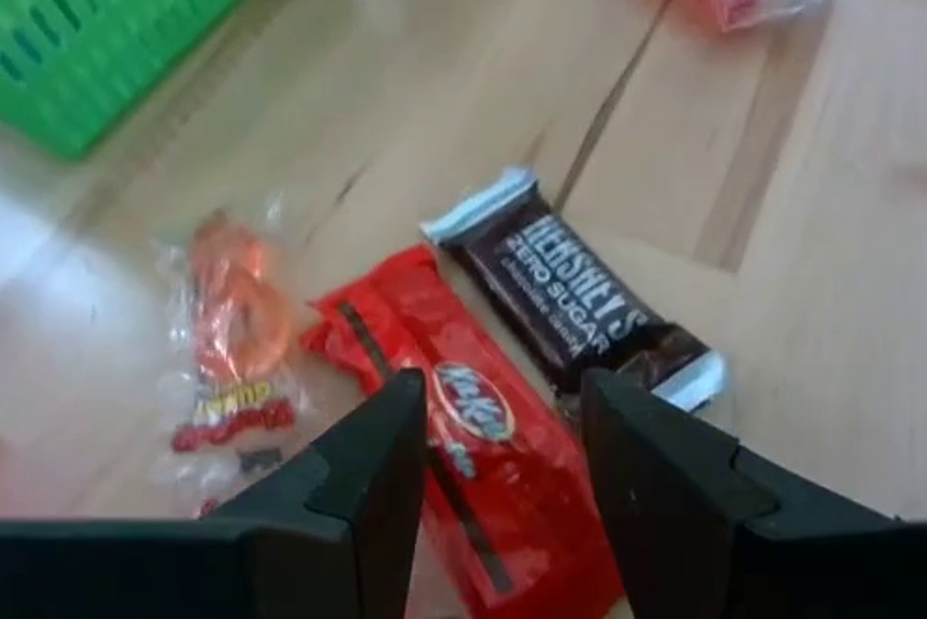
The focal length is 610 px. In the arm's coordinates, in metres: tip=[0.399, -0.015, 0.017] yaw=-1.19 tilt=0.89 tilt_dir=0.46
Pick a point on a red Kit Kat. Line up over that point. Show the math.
Red Kit Kat: at (473, 436)
Going straight down, the gripper lands at: (507, 411)
Error right in the picture: about -0.006 m
Error up in the picture: about -0.005 m
Picture right, in the arm's axes = (cos(yaw), sin(yaw)) = (cos(-1.19), sin(-1.19)) = (0.372, -0.928)
Picture up, in the arm's axes = (-sin(yaw), cos(yaw)) = (0.928, 0.372)
Move = error right * picture right + error up * picture up = -0.006 * (0.372, -0.928) + (-0.005) * (0.928, 0.372) = (-0.007, 0.004) m
New position = tip + move = (0.399, -0.015) + (-0.007, 0.004) = (0.392, -0.011) m
Distance to move = sqrt((-0.007)^2 + 0.004^2) = 0.008 m
Lined up before the move (within 0.02 m)? 0.008 < 0.02, so yes
